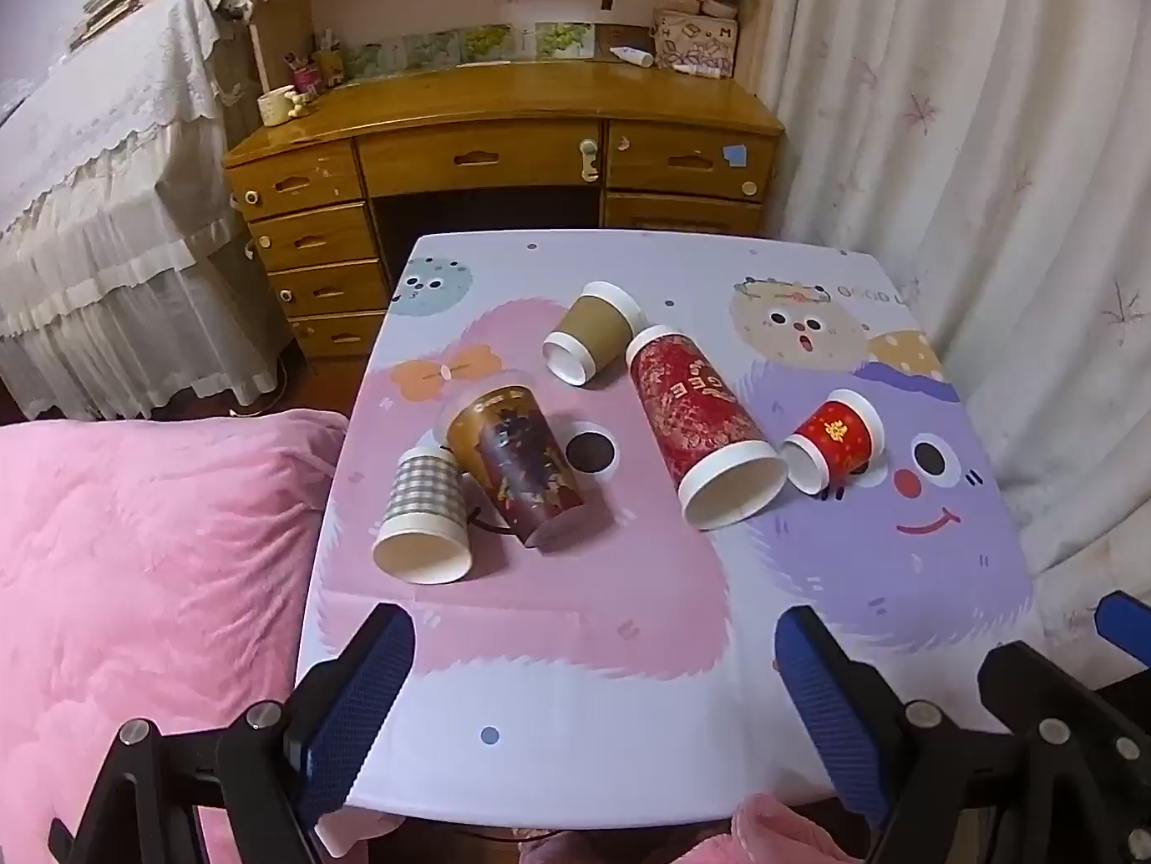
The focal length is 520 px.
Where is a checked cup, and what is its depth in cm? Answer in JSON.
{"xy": [423, 519], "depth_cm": 34.5}
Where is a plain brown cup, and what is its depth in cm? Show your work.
Position in the image: (590, 331)
Edges: (559, 377), (627, 293)
Apparent size = √((627 - 559)² + (377 - 293)²) = 108 px
Real size ≈ 10.6 cm
Distance = focal length × real size / apparent size = 520 × 10.6 / 108 = 51.0 cm
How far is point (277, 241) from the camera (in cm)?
97.5
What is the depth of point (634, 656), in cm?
36.0
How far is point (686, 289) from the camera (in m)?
0.596
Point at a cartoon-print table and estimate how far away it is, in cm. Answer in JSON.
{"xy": [611, 728], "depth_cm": 33.0}
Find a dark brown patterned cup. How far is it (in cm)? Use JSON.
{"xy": [519, 465], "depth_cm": 36.9}
